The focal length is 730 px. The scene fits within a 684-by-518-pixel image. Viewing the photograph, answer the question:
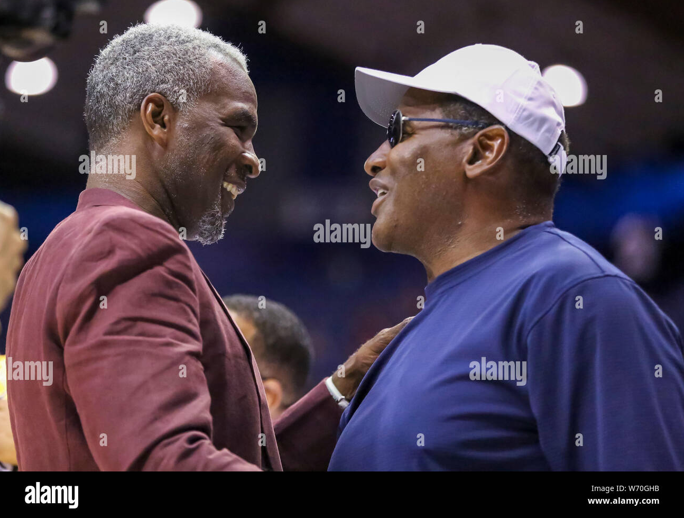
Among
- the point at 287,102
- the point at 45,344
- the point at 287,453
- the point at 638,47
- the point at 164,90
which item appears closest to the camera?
the point at 45,344

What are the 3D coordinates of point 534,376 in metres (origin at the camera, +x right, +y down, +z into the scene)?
(0.33, 0.20, 1.25)

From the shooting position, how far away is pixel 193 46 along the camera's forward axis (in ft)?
5.01

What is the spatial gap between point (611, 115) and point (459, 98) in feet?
5.87

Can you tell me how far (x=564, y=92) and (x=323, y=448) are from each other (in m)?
1.85

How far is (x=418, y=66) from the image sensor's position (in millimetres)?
2820

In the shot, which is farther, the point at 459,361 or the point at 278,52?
the point at 278,52

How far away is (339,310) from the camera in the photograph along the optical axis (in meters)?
3.65

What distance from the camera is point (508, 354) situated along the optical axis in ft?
4.28

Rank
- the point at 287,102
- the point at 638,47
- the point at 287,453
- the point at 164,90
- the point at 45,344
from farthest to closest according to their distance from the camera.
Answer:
the point at 287,102
the point at 638,47
the point at 287,453
the point at 164,90
the point at 45,344

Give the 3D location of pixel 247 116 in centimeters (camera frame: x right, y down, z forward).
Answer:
(-20, -30, 156)

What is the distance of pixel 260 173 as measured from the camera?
3.54m

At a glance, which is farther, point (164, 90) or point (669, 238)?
point (669, 238)

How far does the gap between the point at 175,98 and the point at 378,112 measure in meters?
0.58

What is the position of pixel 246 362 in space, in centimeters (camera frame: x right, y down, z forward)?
(-18, 20, 140)

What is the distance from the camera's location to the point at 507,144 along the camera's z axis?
156 centimetres

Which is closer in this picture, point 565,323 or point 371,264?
point 565,323

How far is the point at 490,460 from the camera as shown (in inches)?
50.1

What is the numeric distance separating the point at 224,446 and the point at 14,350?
453 millimetres

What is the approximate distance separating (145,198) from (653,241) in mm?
2442

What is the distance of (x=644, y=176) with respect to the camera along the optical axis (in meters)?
3.27

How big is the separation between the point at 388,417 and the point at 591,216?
2.22 meters

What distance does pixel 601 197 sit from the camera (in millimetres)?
3402
